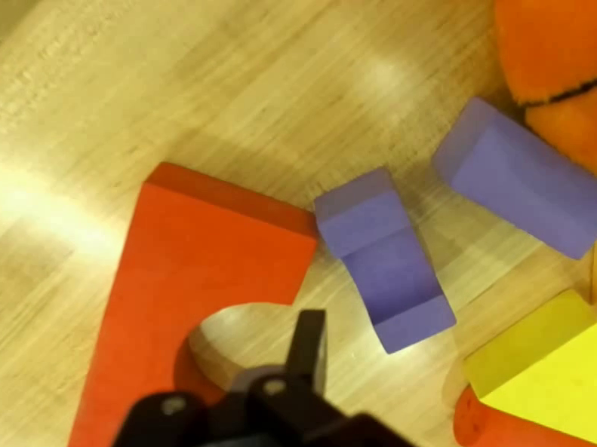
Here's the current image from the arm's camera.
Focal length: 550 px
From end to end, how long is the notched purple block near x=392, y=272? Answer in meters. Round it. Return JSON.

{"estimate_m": 0.08}

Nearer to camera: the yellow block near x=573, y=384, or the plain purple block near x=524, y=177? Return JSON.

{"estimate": "plain purple block"}

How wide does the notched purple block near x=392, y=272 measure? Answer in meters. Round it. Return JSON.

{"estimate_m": 0.04}

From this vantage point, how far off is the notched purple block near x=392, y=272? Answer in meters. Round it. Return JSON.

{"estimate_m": 0.26}

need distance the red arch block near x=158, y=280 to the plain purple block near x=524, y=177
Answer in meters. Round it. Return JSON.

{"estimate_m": 0.16}

